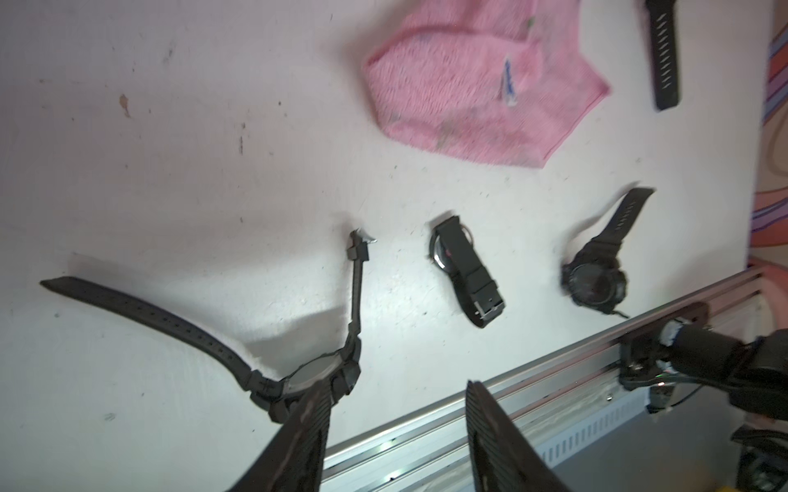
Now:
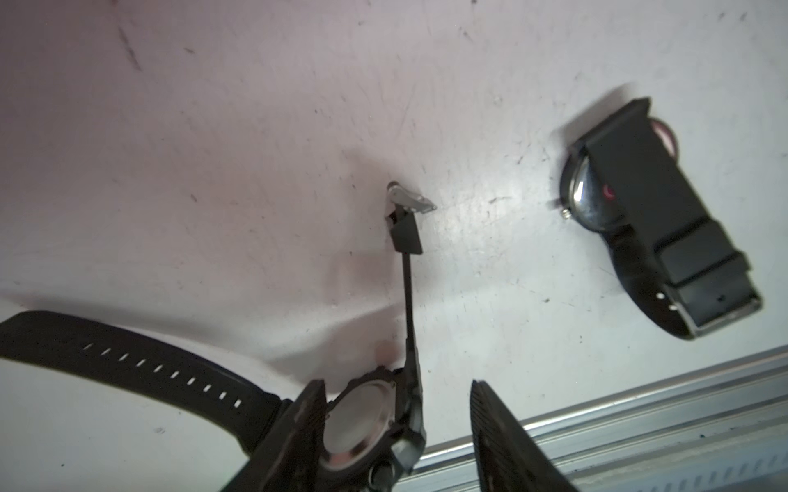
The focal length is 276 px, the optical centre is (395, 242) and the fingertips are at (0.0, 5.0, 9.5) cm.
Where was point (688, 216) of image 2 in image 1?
[476, 264]
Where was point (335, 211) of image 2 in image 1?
[320, 242]
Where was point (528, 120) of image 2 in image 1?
[415, 216]
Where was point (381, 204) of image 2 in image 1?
[345, 243]
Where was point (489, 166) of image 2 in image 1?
[398, 233]
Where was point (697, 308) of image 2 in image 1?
[483, 305]
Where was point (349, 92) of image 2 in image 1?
[340, 187]
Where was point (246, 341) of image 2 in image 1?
[234, 323]
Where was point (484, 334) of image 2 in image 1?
[391, 333]
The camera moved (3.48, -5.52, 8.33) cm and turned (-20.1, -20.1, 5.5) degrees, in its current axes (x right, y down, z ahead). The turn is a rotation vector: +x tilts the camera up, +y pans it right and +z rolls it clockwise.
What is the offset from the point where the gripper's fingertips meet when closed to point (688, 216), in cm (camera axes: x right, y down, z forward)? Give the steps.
Same point in image 1: (476, 264)
Lens distortion: small
Corrected for the turn = (476, 264) rotated by (20.1, 20.1, -5.5) degrees = (604, 143)
Parallax in x = 604 - 688 = -84 px
Pixels from centre = 604 - 395 = 209 px
Depth = (focal length * move right - pixels from centre * move ahead) / parallax = (276 * 3.48 - 209 * 8.33) / (-84) = (960.48 - 1740.97) / (-84) = -780.49 / (-84) = 9.3 cm
Right of the camera = (x - centre x) * depth / focal length = (688 - 395) * 9.3 / 276 = 9.9 cm
Down from the camera = (y - centre y) * depth / focal length = (216 - 242) * 9.3 / 276 = -0.9 cm
From the fingertips = (right, down, depth) - fingertips = (9.9, -0.9, 9.3) - (0.0, 5.0, 9.5) = (9.9, -5.9, -0.2) cm
Between the fingers? no
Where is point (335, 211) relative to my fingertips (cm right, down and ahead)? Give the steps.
Same point in image 1: (320, 242)
Lens distortion: small
Corrected for the turn = (320, 242) rotated by (20.1, 20.1, -5.5) degrees = (414, 145)
Parallax in x = 414 - 335 = 79 px
Pixels from centre = 414 - 395 = 19 px
Depth = (focal length * move right - pixels from centre * move ahead) / parallax = (276 * 3.48 - 19 * 8.33) / 79 = (960.48 - 158.27) / 79 = 802.21 / 79 = 10.2 cm
Right of the camera = (x - centre x) * depth / focal length = (335 - 395) * 10.2 / 276 = -2.2 cm
Down from the camera = (y - centre y) * depth / focal length = (211 - 242) * 10.2 / 276 = -1.1 cm
From the fingertips = (right, down, depth) - fingertips = (-2.2, -1.1, 10.2) - (0.0, 5.0, 9.5) = (-2.2, -6.1, 0.7) cm
Between the fingers? no
